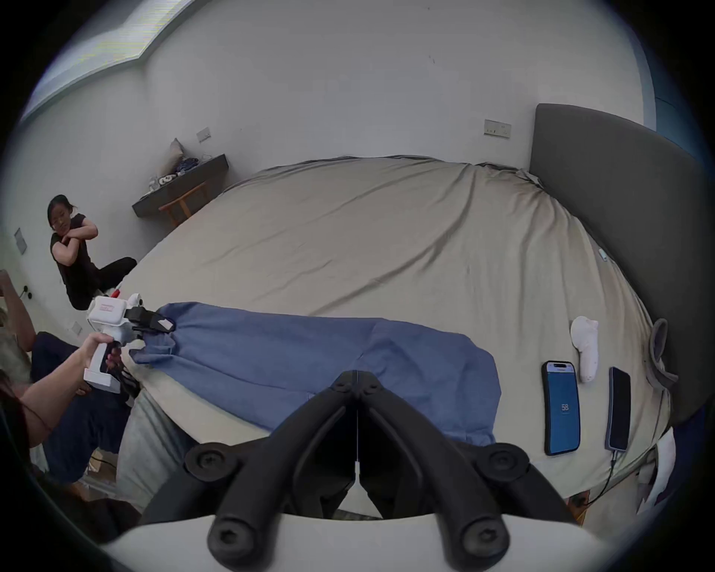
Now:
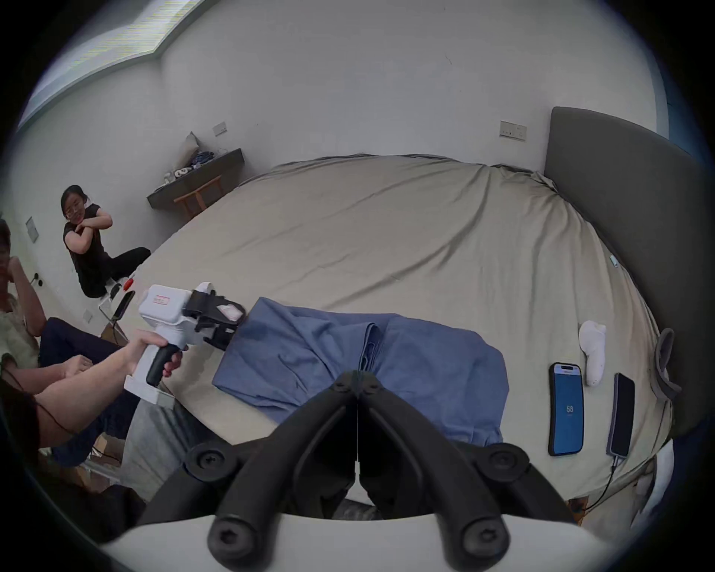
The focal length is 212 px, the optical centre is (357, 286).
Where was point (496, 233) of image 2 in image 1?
[482, 232]
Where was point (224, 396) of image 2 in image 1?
[210, 406]
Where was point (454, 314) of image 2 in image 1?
[441, 316]
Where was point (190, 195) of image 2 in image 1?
[174, 203]
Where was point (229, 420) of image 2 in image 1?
[217, 433]
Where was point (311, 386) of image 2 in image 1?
[296, 397]
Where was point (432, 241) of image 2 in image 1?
[417, 242]
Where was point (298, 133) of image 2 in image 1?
[282, 137]
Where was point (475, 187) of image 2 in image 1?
[460, 187]
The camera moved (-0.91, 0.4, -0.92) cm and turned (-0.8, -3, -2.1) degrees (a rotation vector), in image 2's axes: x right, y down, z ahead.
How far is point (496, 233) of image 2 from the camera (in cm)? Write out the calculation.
In image 1: (482, 232)
Lens distortion: too large to triangulate
Estimated depth ≈ 47.9 cm
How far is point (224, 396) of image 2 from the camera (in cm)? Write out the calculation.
In image 1: (210, 406)
Lens distortion: too large to triangulate
Estimated depth ≈ 26.1 cm
